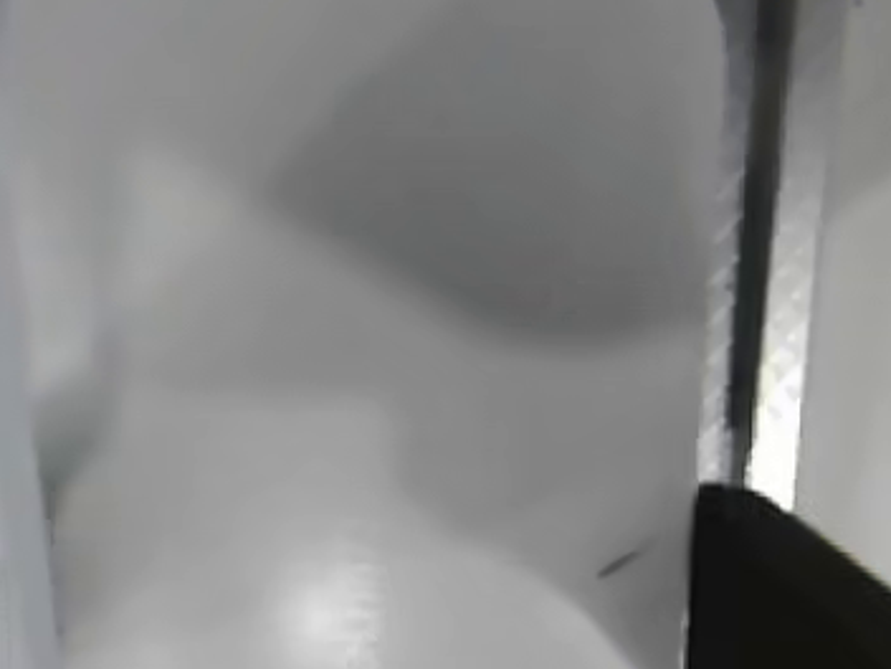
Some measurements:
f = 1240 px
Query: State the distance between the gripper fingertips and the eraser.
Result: 15 millimetres.
